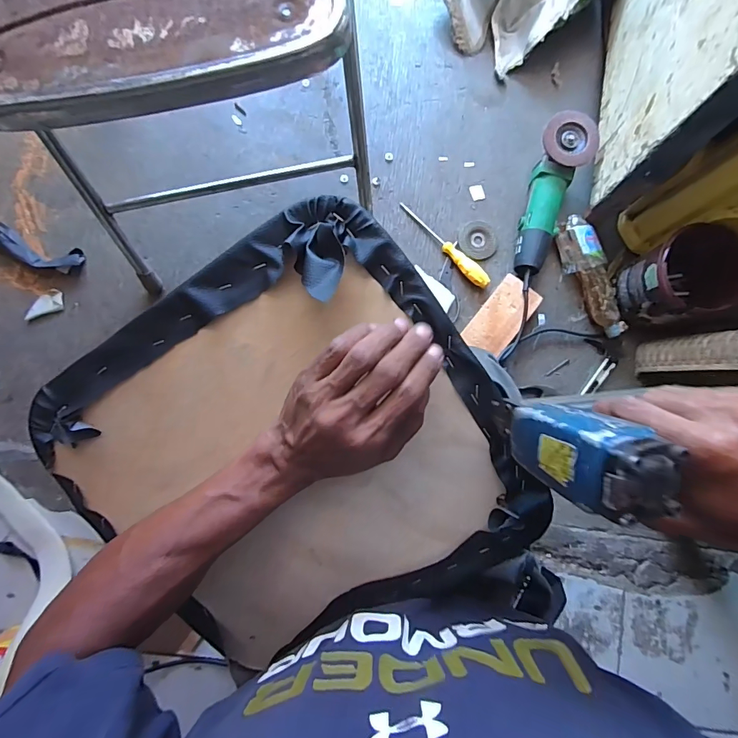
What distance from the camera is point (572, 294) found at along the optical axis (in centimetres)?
77.3

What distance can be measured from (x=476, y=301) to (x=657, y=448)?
23.05 inches

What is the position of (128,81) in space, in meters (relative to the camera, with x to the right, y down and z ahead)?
(-0.204, -0.244, 0.349)

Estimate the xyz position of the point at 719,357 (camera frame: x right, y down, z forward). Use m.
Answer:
(0.509, -0.016, 0.597)

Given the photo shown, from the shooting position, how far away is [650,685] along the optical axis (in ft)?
2.297

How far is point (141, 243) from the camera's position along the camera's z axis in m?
0.767

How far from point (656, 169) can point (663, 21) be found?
216 mm

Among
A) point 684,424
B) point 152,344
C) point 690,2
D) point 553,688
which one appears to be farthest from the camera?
point 690,2

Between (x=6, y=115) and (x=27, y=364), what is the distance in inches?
19.40

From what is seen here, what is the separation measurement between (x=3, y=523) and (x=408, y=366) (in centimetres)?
78.5

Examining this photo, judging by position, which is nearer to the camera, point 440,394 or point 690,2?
point 440,394

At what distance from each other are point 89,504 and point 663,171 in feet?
2.721

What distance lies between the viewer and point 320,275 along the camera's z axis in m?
0.297

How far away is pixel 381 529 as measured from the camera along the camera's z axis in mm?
380

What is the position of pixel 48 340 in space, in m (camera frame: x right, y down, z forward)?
(-0.563, -0.050, 0.723)

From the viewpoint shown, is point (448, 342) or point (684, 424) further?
point (448, 342)

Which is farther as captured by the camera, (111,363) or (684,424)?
(111,363)

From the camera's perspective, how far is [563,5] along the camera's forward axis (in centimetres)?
74.6

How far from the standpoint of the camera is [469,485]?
1.200 feet

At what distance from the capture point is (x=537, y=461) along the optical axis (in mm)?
258

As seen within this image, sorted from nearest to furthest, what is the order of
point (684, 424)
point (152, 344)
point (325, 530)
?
point (684, 424) → point (152, 344) → point (325, 530)

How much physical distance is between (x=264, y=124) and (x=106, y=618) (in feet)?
2.678

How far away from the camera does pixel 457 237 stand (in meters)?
0.774
